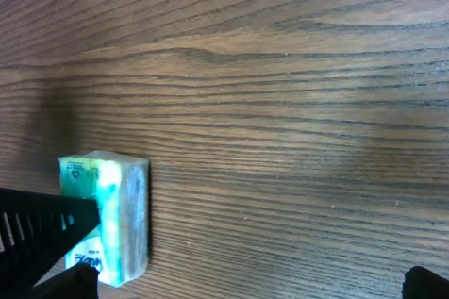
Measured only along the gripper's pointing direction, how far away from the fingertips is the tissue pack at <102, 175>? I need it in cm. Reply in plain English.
In the gripper's forward direction, the gap from the tips to the tissue pack at <102, 175> measures 8.6 centimeters.
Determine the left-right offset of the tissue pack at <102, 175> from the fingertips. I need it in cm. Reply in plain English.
Seen from the wrist camera, the tissue pack at <102, 175> is offset from the fingertips by 9.0 centimeters left.
